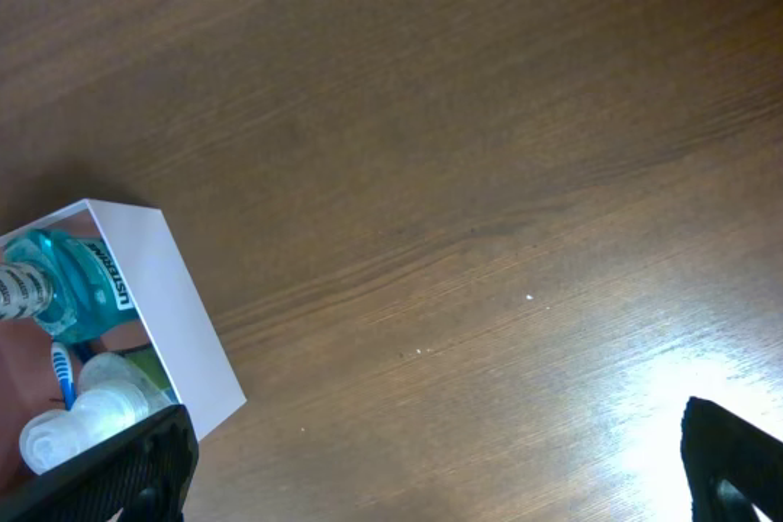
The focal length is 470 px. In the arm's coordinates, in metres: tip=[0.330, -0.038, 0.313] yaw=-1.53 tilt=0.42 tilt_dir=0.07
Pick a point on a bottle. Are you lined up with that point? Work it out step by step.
Bottle: at (55, 284)
Going straight down, the gripper lands at: (426, 296)
Gap right in the image ~ -0.227 m
Gap up in the image ~ 0.016 m
Image right, in the arm's axes = (cos(yaw), sin(yaw)) = (cos(-1.53), sin(-1.53)) = (0.041, -0.999)
Image up, in the arm's axes = (-sin(yaw), cos(yaw)) = (0.999, 0.041)
Move = gap right * image right + gap up * image up = -0.227 * (0.041, -0.999) + 0.016 * (0.999, 0.041) = (0.007, 0.227) m
Goal = tip + move = (0.330, -0.038) + (0.007, 0.227) = (0.337, 0.189) m
Length of the move = sqrt(0.007**2 + 0.227**2) = 0.227 m
Lined up (within 0.02 m)? 0.227 >= 0.02, so no
